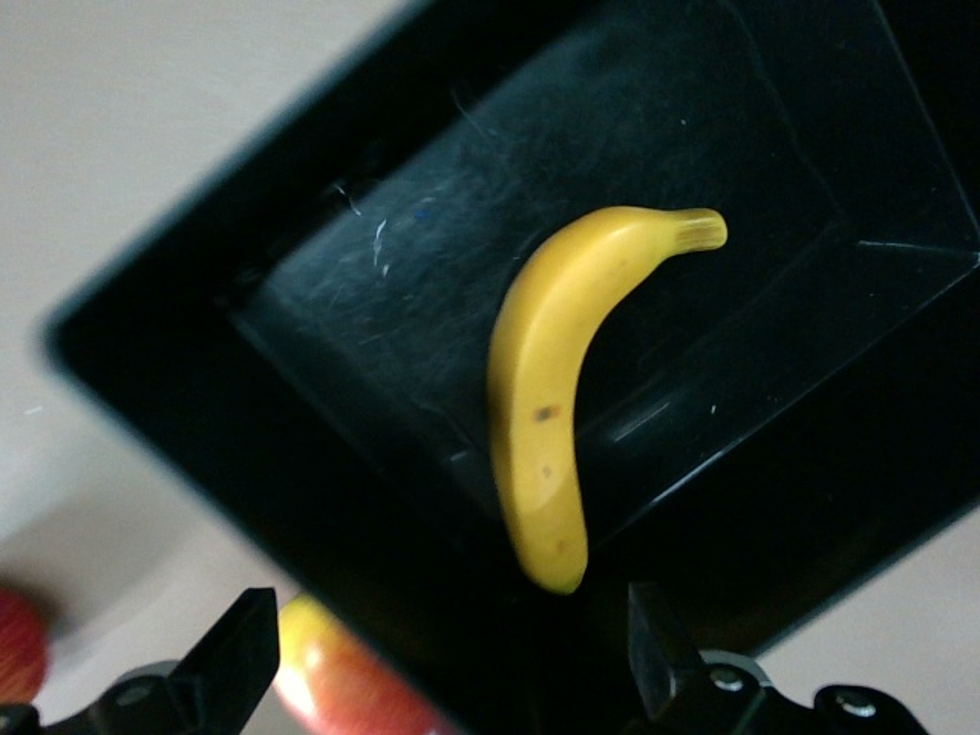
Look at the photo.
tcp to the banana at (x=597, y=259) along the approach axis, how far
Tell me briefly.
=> Around 3.2 inches to go.
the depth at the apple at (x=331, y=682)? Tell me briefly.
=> Roughly 10.5 inches from the viewpoint.
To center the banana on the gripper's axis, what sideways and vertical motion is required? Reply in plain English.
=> 2.0 inches to the right and 4.0 inches up, then it's aligned.
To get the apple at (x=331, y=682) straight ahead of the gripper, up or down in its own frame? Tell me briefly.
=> You'd move down.
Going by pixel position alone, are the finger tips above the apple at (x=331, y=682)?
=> Yes.
